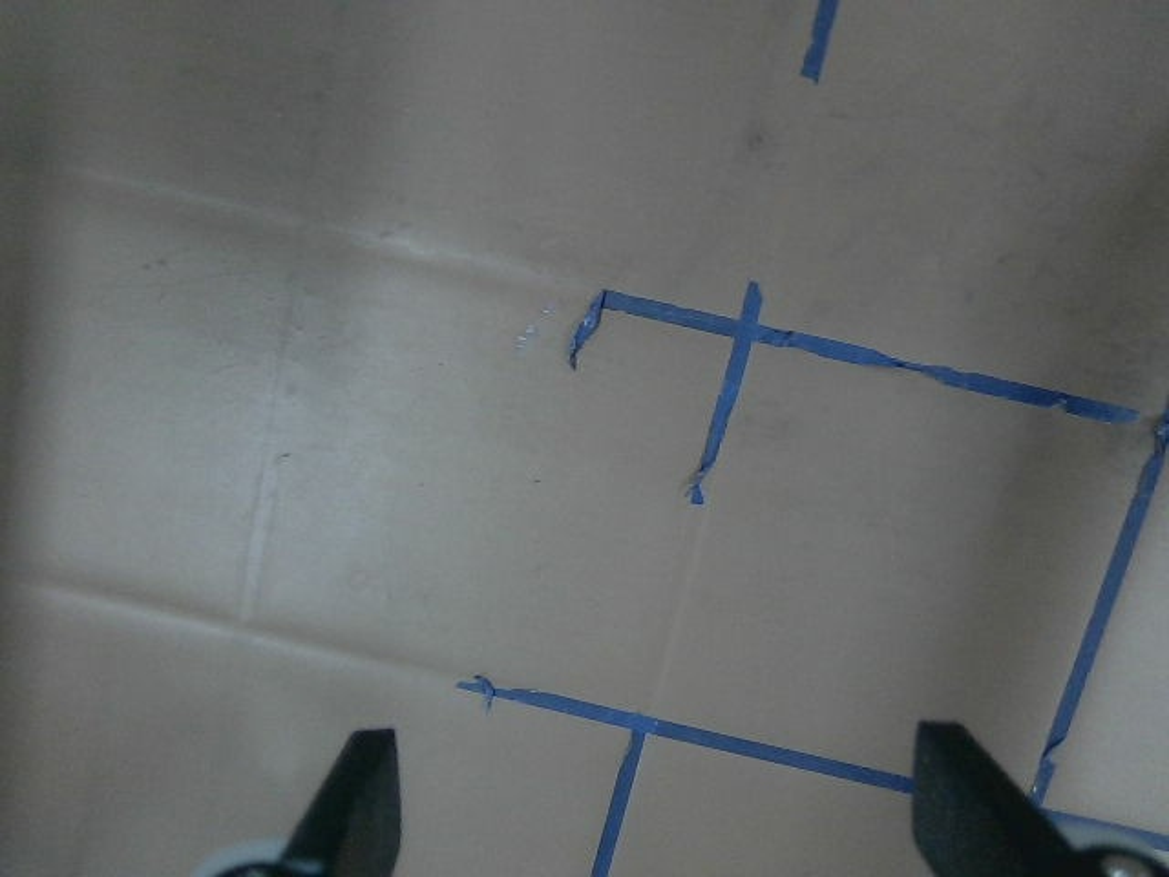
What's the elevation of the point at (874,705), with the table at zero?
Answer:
Its height is 0.0cm.
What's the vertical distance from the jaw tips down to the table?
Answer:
The tips are 33.2cm up.
